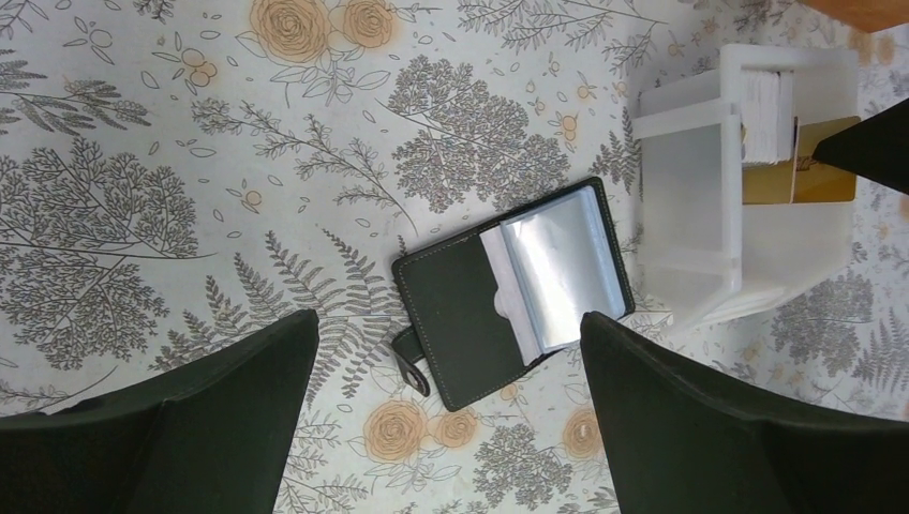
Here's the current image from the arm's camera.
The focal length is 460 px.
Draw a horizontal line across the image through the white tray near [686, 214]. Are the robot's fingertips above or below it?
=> Below.
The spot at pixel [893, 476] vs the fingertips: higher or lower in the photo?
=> Lower.
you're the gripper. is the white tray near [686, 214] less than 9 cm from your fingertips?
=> No.
